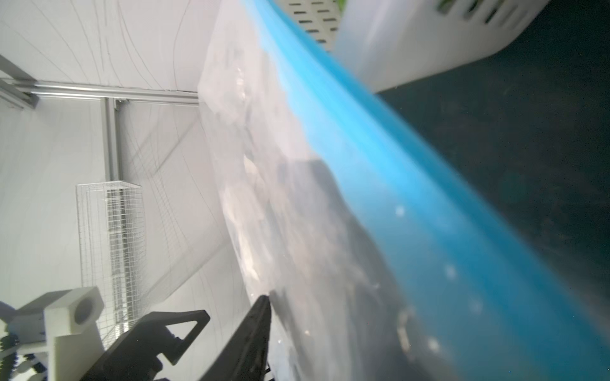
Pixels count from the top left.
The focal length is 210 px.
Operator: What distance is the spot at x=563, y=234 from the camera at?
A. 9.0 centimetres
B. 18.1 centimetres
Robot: A
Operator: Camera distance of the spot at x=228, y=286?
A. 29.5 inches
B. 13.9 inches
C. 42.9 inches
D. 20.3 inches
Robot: A
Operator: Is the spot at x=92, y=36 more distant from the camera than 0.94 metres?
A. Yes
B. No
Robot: B
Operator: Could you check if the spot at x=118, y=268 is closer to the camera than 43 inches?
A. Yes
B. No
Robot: A
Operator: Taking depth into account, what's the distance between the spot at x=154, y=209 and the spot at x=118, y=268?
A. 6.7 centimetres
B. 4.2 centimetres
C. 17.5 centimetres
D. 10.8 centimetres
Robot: C
